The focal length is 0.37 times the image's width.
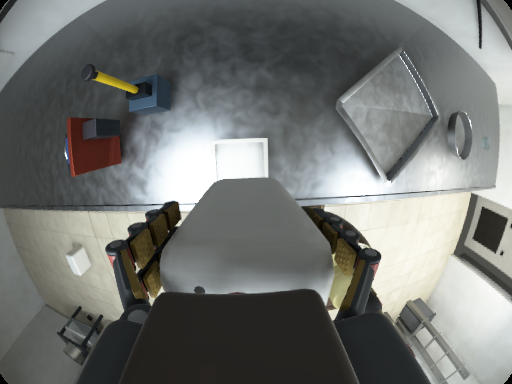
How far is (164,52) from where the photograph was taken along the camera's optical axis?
487mm

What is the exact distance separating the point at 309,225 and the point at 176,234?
86 mm

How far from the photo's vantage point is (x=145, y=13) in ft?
1.38

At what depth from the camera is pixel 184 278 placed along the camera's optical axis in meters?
0.09

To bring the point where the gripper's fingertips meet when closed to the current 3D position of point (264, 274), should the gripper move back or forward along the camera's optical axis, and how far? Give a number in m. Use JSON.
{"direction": "back", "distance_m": 0.076}

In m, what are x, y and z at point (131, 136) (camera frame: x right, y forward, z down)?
(-0.451, 0.562, -0.201)

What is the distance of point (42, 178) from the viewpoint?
0.56 m

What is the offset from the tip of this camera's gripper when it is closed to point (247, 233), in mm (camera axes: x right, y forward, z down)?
(4, -59, -4)

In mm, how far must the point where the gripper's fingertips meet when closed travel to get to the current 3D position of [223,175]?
437

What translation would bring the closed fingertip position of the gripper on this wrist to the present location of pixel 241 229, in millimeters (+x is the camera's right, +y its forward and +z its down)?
(1, -56, -6)

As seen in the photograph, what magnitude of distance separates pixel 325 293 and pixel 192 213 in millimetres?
114

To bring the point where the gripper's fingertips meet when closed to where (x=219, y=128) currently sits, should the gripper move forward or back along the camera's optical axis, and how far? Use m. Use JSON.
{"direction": "forward", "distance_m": 0.412}

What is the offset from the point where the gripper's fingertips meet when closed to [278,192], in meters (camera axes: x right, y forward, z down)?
(0.032, 0.024, -0.028)

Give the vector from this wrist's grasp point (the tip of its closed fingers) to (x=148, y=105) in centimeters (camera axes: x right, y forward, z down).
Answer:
(-29.9, 27.6, -27.6)

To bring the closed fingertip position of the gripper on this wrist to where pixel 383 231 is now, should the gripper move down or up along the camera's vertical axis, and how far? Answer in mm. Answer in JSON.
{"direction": "down", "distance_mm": 411}

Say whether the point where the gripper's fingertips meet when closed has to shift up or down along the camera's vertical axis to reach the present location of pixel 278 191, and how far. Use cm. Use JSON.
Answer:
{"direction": "up", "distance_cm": 2.9}

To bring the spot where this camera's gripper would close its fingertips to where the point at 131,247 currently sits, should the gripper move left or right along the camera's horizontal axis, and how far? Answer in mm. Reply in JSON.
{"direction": "left", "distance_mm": 62}

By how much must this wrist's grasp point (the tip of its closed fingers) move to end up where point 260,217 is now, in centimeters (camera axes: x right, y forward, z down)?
(1.2, -3.9, -1.1)

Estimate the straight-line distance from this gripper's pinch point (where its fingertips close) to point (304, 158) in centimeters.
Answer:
50.5

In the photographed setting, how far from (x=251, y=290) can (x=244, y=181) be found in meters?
0.17
